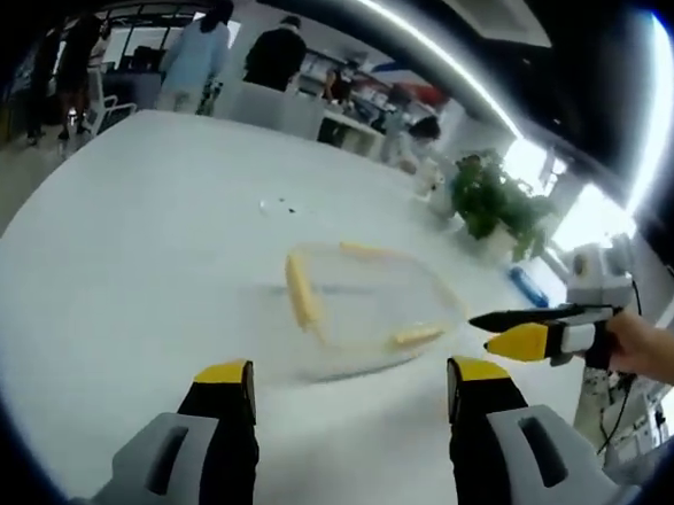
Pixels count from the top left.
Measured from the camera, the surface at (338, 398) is 182 millimetres away.
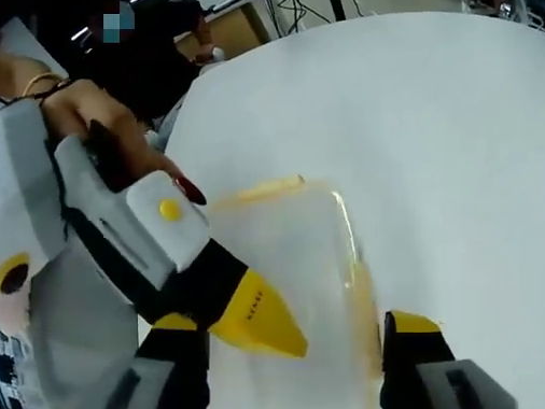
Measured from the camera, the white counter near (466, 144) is 163 millimetres away.
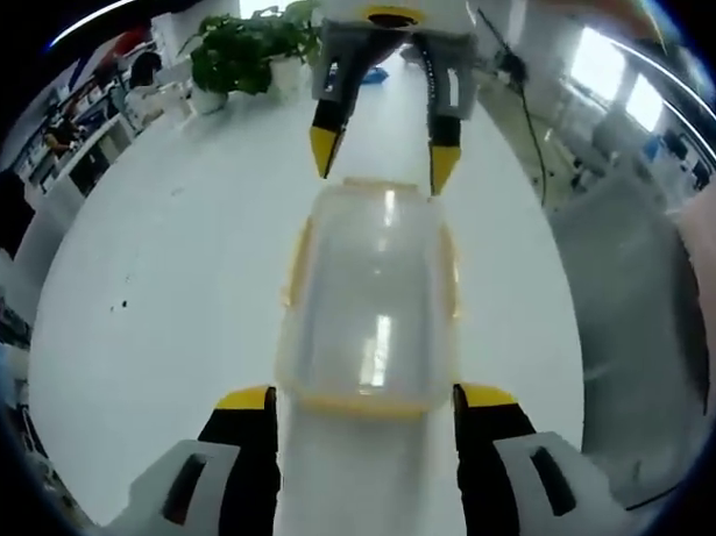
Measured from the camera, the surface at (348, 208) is 288 millimetres away.
